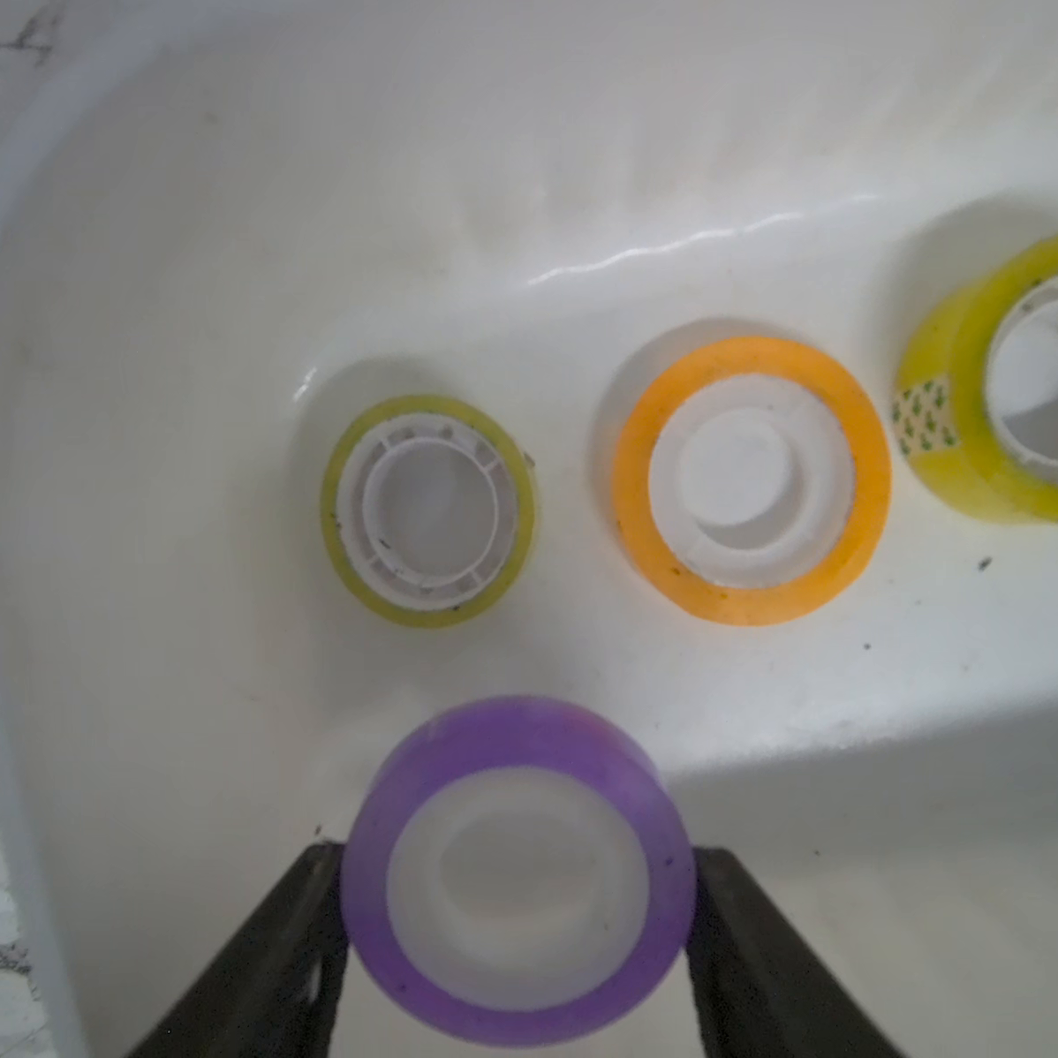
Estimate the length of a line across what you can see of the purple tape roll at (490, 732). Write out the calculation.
Real span ≈ 4.7 cm
Edges: (359, 955), (667, 794)
Span in the image = sqrt((667 - 359)^2 + (955 - 794)^2) = 348 px
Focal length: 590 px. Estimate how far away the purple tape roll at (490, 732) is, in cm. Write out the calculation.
Depth = focal length * real span / span in the image = 590 * 4.7 / 348 = 8.0 cm
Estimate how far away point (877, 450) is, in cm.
11.7
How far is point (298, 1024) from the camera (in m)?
0.08
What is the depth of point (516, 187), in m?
0.10
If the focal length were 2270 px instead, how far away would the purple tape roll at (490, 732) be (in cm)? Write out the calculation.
Depth = focal length * real span / span in the image = 2270 * 4.7 / 348 = 30.7 cm
